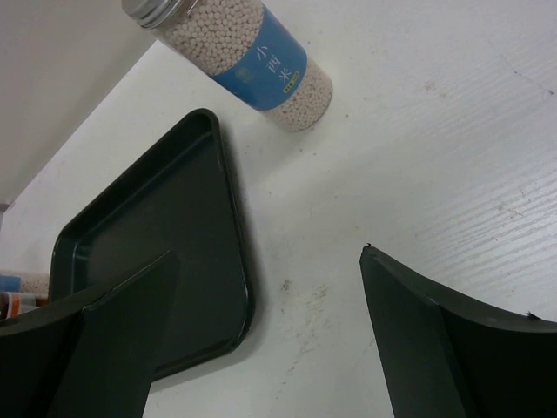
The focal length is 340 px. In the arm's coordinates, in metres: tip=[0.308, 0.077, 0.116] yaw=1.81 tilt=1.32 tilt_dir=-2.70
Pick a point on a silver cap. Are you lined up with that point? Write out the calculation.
Silver cap: pixel (150, 13)
Where the gripper would land, going straight down: (365, 284)
Error right in the image ≈ -0.036 m
Error up in the image ≈ 0.124 m
Image right, in the arm's axes = (cos(yaw), sin(yaw)) = (cos(1.81), sin(1.81)) = (-0.237, 0.972)
Image up, in the arm's axes = (-sin(yaw), cos(yaw)) = (-0.972, -0.237)
Move = error right × image right + error up × image up = -0.036 × (-0.237, 0.972) + 0.124 × (-0.972, -0.237) = (-0.112, -0.064) m
Goal = tip + move = (0.308, 0.077) + (-0.112, -0.064) = (0.196, 0.013) m
Length of the move = √((-0.112)² + (-0.064)²) = 0.129 m
Lined up (within 0.02 m)? 0.129 ≥ 0.02, so no
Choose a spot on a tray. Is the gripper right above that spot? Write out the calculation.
Tray: pixel (171, 202)
Where the gripper would land, going straight down: (365, 284)
Error right in the image ≈ -0.211 m
Error up in the image ≈ 0.111 m
Image right, in the arm's axes = (cos(yaw), sin(yaw)) = (cos(1.81), sin(1.81)) = (-0.237, 0.972)
Image up, in the arm's axes = (-sin(yaw), cos(yaw)) = (-0.972, -0.237)
Move = error right × image right + error up × image up = -0.211 × (-0.237, 0.972) + 0.111 × (-0.972, -0.237) = (-0.058, -0.231) m
Goal = tip + move = (0.308, 0.077) + (-0.058, -0.231) = (0.250, -0.154) m
Length of the move = √((-0.058)² + (-0.231)²) = 0.238 m
Lined up (within 0.02 m)? 0.238 ≥ 0.02, so no
